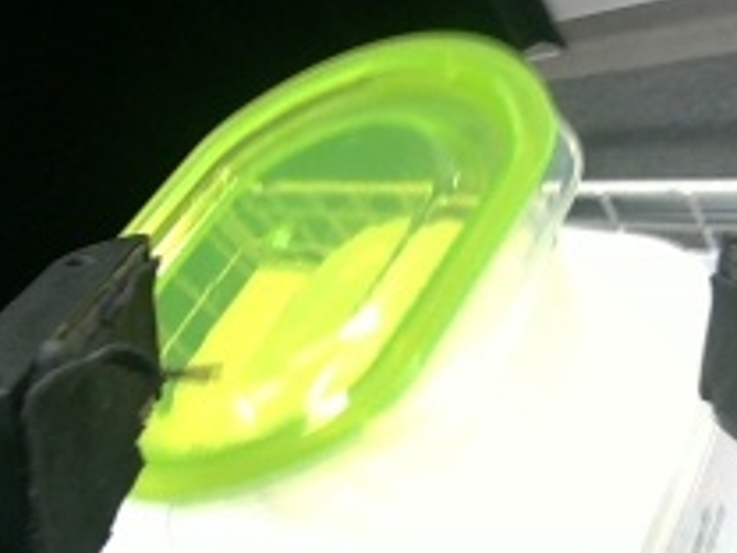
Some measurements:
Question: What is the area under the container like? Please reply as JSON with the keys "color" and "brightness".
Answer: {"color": "white", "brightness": "overexposed"}

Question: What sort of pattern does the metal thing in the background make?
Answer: Its crossing wires form a grid pattern.

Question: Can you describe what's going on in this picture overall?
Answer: A clear plastic container with a bright, see-through lime green lid is tilted between dark gripper fingers. Below it is a very bright, overexposed white area, with a metal wire grid behind. The upper left of the scene is almost completely black.

Question: If you measured from the camera, how much farther would pixel (129, 189) be than the point located at (469, 522)? (Unit: metres) Return JSON.
Answer: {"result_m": 1.054}

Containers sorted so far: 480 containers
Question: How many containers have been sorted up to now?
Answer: So far, 480 containers have been sorted.

